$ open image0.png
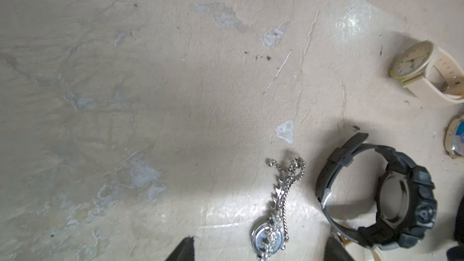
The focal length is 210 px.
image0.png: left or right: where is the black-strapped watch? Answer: Right
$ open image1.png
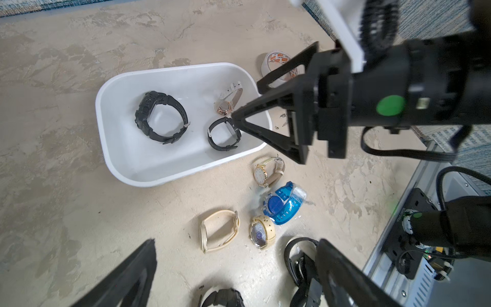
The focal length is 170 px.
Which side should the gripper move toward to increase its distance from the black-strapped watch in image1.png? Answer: Right
